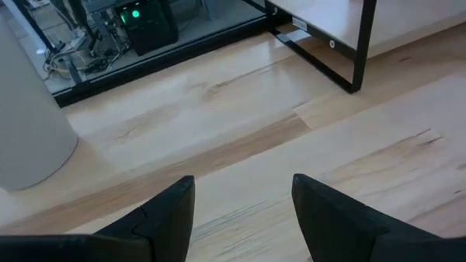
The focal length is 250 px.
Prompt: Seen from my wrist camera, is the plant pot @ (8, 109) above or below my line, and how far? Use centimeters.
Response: up by 0.8

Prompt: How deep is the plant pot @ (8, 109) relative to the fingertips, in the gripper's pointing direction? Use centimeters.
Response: 11.8

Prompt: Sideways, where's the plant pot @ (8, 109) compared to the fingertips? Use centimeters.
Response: left by 19.6

